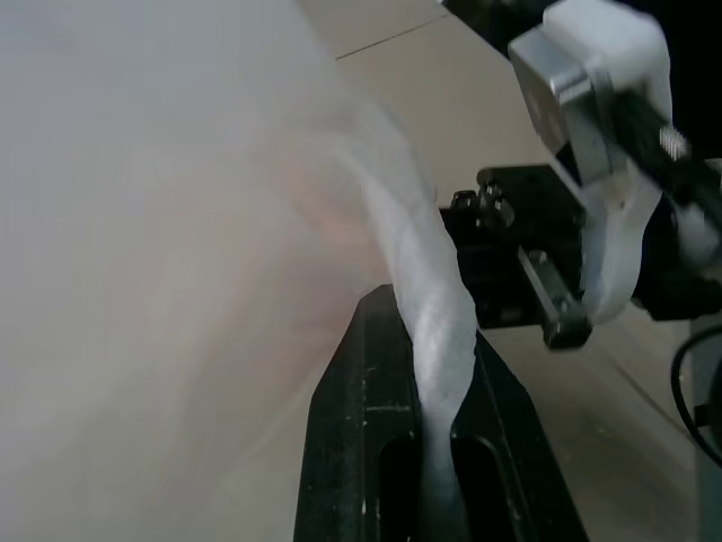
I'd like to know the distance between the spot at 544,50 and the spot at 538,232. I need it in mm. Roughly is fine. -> Roughly 55 mm in a straight line.
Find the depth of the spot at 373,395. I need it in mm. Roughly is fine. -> Approximately 61 mm.
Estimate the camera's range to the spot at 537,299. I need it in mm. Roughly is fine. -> Approximately 143 mm.
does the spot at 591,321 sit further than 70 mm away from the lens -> Yes.
